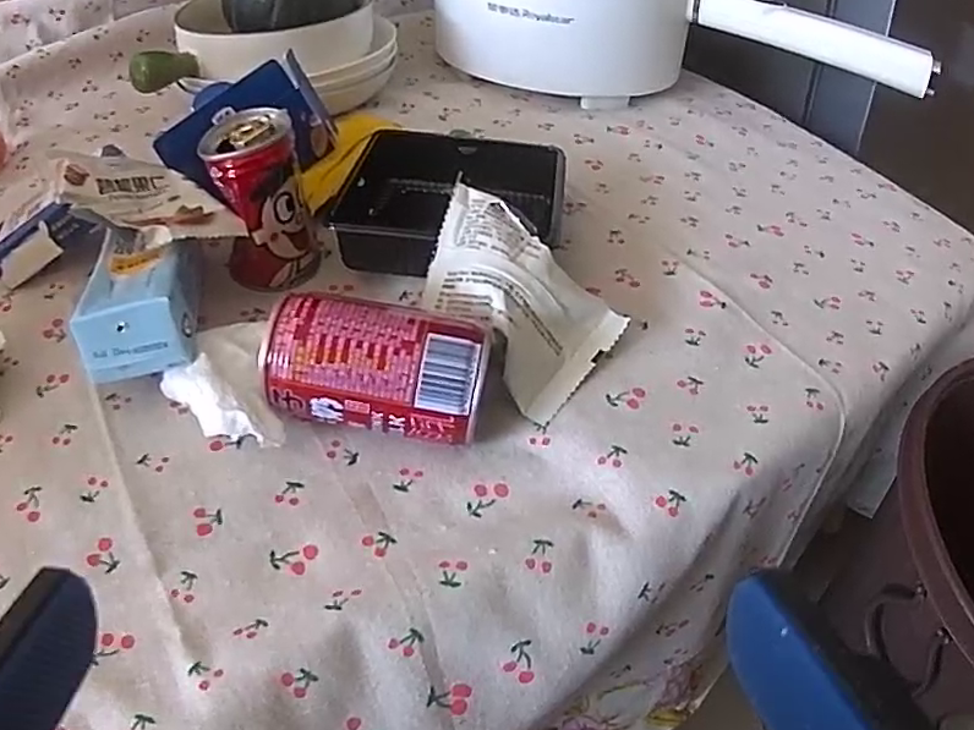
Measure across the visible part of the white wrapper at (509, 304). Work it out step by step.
Actual size ≈ 9.0 cm
Opposite edges: (439, 239), (585, 375)
Apparent size = √((585 - 439)² + (375 - 239)²) = 200 px
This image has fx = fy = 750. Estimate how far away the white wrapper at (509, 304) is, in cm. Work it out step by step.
Depth = focal length · actual size / apparent size = 750 · 9.0 / 200 = 33.8 cm
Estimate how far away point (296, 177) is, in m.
0.358
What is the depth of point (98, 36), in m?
0.581
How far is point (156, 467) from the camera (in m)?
0.302
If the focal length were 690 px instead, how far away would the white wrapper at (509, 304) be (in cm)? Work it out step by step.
Depth = focal length · actual size / apparent size = 690 · 9.0 / 200 = 31.1 cm
